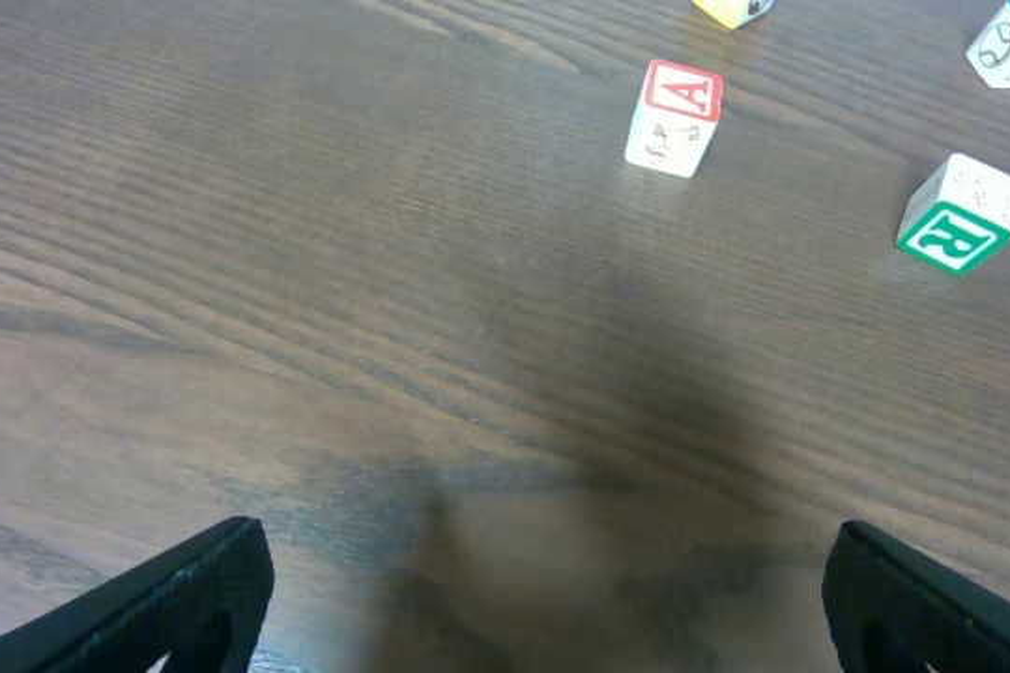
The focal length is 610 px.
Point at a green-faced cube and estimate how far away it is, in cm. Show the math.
Pixel: (964, 206)
Opposite edges: (939, 267), (986, 165)
Size in the image = √((986 − 939)² + (267 − 165)²) = 112 px
Actual size ≈ 4.2 cm
Depth = focal length × actual size / size in the image = 610 × 4.2 / 112 = 22.9 cm
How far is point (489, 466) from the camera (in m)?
0.186
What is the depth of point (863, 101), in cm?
29.7
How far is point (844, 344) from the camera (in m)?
0.225
